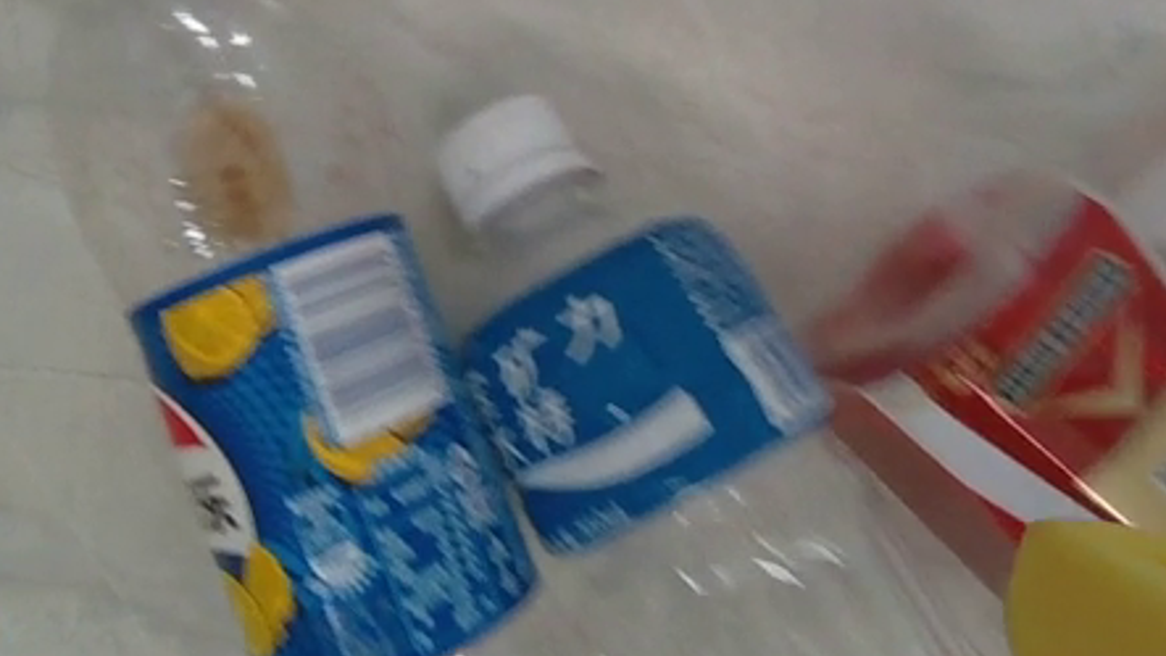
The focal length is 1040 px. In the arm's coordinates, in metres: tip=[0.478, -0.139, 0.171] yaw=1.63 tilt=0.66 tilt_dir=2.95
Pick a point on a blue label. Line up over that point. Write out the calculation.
Blue label: at (343, 475)
Spot straight below the gripper: (393, 483)
Gap right in the image ≈ -0.008 m
Gap up in the image ≈ 0.001 m
Image right, in the arm's axes = (cos(yaw), sin(yaw)) = (cos(1.63), sin(1.63)) = (-0.059, 0.998)
Image up, in the arm's axes = (-sin(yaw), cos(yaw)) = (-0.998, -0.059)
Move = gap right * image right + gap up * image up = -0.008 * (-0.059, 0.998) + 0.001 * (-0.998, -0.059) = (-0.001, -0.008) m
Goal = tip + move = (0.478, -0.139) + (-0.001, -0.008) = (0.477, -0.147) m
Length of the move = sqrt((-0.001)^2 + (-0.008)^2) = 0.008 m
Lined up before moving (within 0.02 m)? 0.008 < 0.02, so yes
